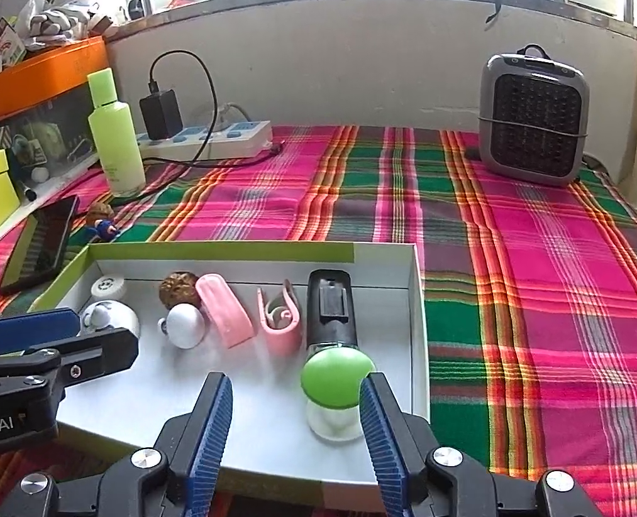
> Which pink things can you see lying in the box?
Two pink plastic objects, one of them curled
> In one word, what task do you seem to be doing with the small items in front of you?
Sorting
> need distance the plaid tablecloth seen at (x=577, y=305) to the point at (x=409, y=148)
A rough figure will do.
29 cm
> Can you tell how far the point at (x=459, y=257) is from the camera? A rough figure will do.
27 cm
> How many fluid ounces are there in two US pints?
Two US pints is 32 US fluid ounces.
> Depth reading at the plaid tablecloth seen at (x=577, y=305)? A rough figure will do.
22 cm
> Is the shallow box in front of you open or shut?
Open
